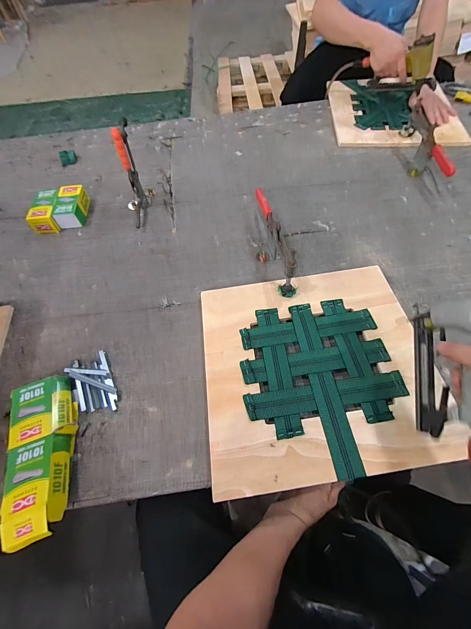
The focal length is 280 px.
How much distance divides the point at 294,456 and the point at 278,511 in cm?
10.5

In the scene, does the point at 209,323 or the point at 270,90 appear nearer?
the point at 209,323

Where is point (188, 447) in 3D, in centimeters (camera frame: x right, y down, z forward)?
(-8.3, 23.4, 49.6)

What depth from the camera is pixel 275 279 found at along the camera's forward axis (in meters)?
0.671

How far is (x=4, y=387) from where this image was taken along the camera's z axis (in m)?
0.559

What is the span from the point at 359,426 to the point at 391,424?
5.4cm

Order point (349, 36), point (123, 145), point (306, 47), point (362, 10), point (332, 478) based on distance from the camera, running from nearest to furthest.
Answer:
point (332, 478), point (123, 145), point (349, 36), point (362, 10), point (306, 47)

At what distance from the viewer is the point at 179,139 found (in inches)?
39.02

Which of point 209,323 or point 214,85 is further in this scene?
point 214,85

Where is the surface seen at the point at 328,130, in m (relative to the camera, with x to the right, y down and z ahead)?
(0.323, -0.634, 0.969)

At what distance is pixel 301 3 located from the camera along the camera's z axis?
5.025ft

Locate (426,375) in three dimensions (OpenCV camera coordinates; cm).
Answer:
(29.3, 9.4, 43.0)

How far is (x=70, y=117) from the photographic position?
2.107 meters

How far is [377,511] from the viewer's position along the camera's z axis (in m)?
0.735

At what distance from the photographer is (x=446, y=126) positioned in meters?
0.907

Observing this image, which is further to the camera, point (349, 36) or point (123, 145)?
point (349, 36)

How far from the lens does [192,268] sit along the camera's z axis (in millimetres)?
698

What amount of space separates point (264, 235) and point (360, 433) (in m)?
0.506

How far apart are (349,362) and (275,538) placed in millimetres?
315

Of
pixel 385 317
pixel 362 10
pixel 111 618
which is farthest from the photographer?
pixel 362 10

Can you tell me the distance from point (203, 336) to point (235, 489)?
0.283m

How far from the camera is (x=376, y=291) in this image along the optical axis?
0.618 meters

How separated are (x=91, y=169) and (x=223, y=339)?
78.6cm
